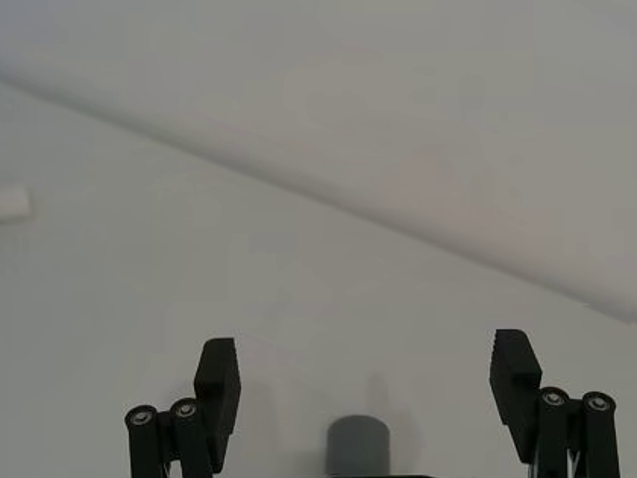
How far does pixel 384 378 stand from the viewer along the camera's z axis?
303 millimetres

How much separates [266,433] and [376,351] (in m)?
0.077

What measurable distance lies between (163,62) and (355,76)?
149mm

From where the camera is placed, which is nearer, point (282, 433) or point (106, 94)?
point (282, 433)

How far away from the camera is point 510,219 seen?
380 millimetres

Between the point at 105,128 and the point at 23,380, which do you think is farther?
the point at 105,128

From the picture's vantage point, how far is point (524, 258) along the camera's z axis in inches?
15.29

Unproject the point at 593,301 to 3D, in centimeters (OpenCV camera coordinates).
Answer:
(18.0, 4.1, 37.8)

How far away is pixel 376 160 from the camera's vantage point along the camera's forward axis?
0.402 meters

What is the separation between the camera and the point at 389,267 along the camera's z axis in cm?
37.1

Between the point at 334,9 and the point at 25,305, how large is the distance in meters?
0.239

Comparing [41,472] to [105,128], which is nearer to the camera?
[41,472]

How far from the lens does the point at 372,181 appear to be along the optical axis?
412mm

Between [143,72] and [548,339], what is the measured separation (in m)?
0.337

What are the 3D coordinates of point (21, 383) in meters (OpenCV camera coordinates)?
(-0.137, 0.067, 0.276)

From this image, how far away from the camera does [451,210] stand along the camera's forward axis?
396 millimetres

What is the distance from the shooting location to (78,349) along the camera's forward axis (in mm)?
294

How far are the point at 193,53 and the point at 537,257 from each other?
0.271 m

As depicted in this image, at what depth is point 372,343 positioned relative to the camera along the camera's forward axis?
32.0 centimetres

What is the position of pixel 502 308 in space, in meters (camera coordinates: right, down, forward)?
(0.112, 0.042, 0.355)

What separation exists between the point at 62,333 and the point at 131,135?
0.199 m
